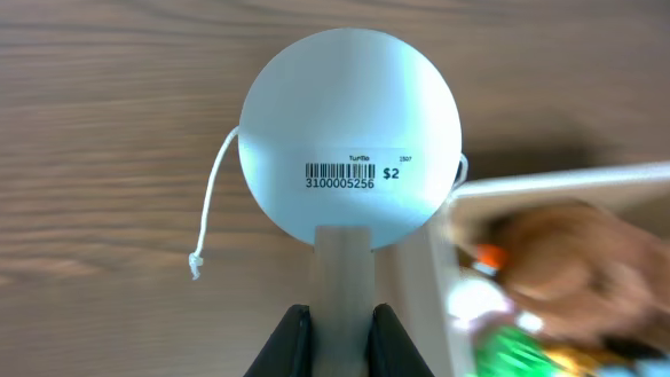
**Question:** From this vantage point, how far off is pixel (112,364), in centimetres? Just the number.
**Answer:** 24.8

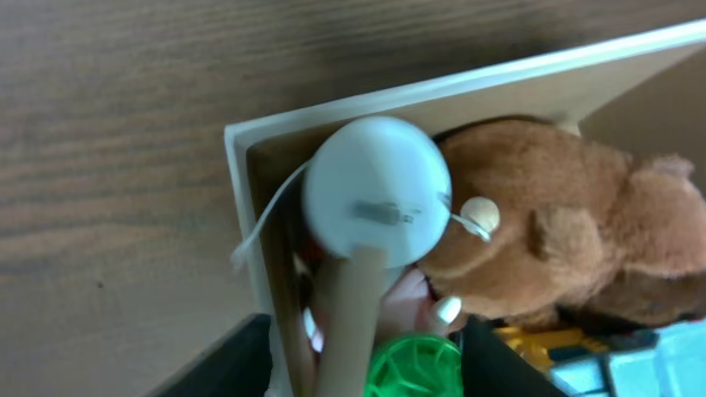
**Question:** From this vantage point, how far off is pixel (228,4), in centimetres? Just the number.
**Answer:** 23.2

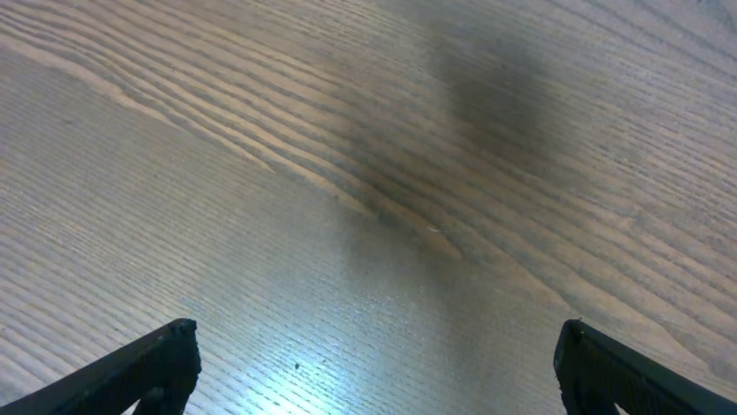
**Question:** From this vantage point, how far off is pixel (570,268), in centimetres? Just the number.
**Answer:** 23.7

